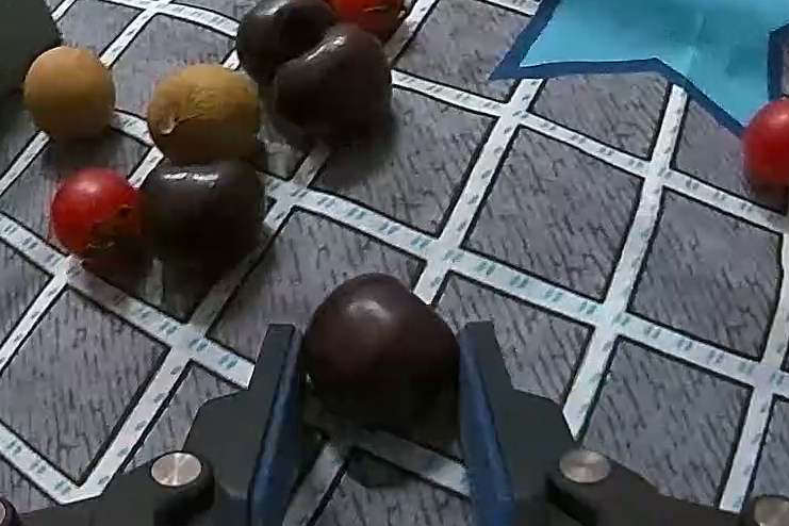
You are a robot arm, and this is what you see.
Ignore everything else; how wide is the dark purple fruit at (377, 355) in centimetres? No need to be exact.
3 cm

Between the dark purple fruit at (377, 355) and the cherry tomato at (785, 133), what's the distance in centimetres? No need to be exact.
11 cm

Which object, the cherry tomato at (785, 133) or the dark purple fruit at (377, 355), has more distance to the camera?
the cherry tomato

